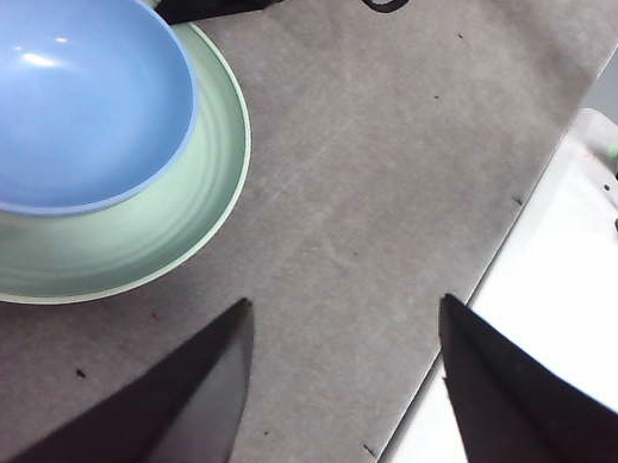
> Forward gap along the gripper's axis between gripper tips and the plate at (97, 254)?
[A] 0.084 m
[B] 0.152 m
B
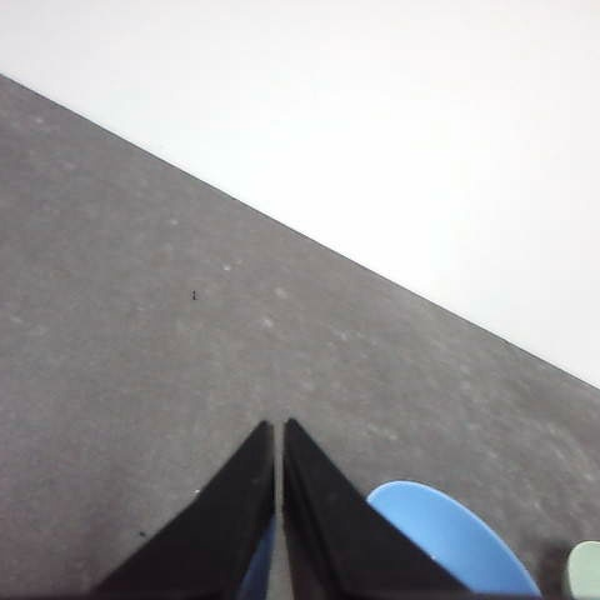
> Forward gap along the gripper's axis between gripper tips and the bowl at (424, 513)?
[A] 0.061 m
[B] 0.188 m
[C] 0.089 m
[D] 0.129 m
B
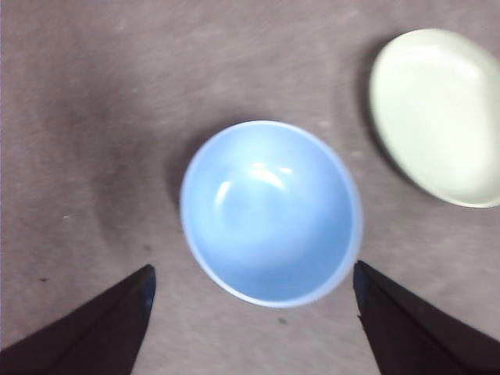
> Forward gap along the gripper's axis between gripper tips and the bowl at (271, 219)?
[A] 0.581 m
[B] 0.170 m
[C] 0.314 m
B
